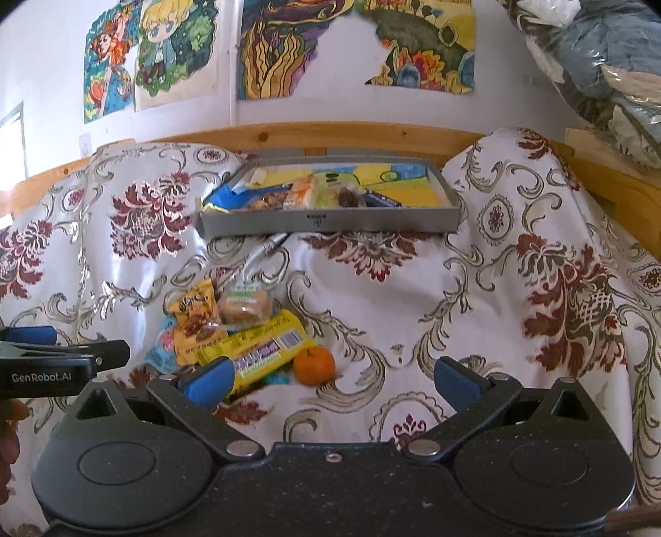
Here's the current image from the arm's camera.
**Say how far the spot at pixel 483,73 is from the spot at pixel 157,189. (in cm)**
69.6 centimeters

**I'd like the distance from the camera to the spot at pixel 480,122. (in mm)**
560 millimeters

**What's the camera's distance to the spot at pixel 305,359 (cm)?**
25.9 centimeters

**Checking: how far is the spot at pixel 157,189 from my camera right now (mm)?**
435 millimeters

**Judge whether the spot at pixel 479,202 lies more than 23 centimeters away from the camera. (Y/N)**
Y

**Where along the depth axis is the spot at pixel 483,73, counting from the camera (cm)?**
50.1 centimeters

